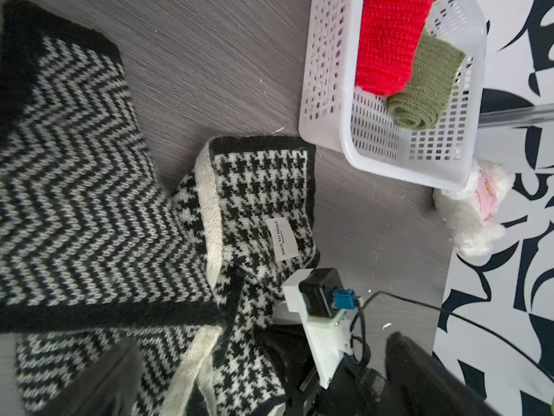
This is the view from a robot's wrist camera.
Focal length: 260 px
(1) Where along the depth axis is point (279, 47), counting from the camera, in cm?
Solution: 31.6 centimetres, roughly.
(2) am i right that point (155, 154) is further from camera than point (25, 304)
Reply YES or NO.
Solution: YES
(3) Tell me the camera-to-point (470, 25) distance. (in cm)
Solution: Its depth is about 43.7 centimetres.
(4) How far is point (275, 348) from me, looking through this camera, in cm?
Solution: Roughly 27.3 centimetres from the viewpoint.
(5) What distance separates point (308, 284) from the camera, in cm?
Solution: Estimated at 23.1 centimetres.
